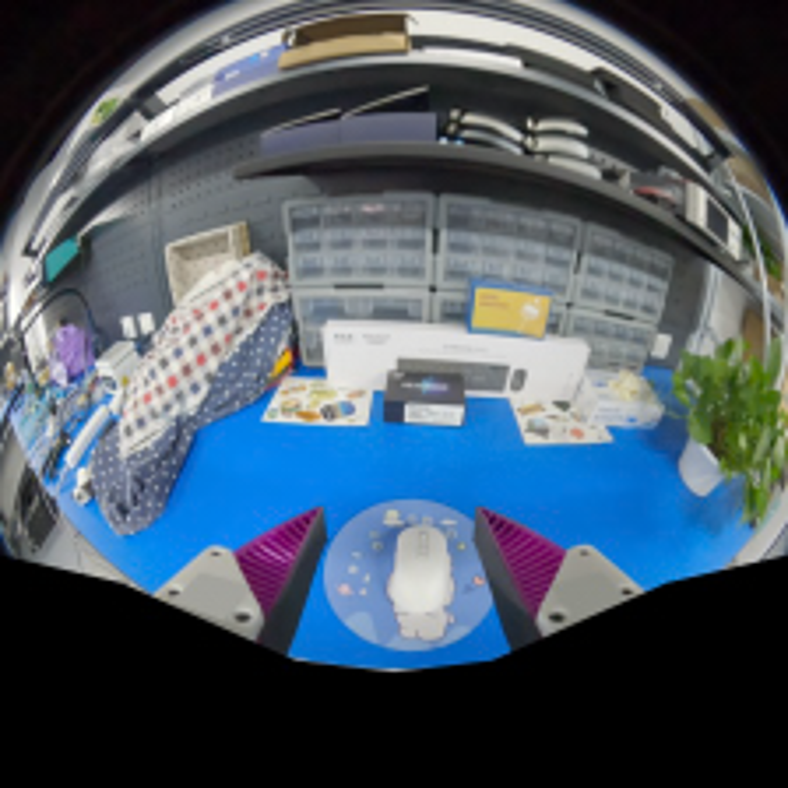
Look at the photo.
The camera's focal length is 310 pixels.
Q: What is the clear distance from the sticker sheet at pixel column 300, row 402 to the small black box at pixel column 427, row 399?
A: 3 centimetres
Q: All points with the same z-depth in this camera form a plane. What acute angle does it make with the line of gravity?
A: 37 degrees
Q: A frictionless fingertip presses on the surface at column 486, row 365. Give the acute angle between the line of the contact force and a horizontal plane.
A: 0 degrees
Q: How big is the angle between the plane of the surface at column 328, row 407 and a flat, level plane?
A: 1 degree
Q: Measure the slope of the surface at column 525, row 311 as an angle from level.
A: 90 degrees
